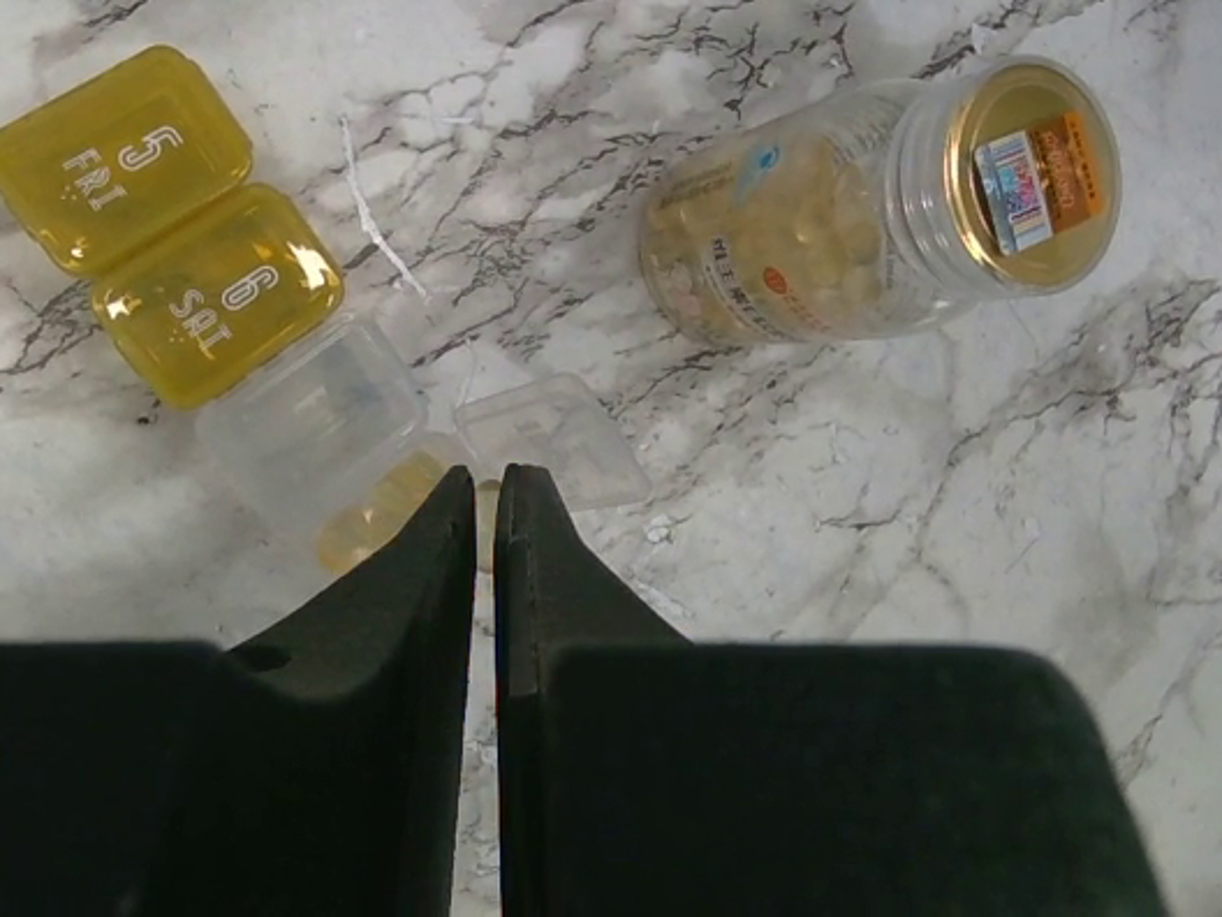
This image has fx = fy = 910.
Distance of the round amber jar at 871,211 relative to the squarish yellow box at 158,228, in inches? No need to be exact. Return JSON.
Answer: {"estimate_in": 5}
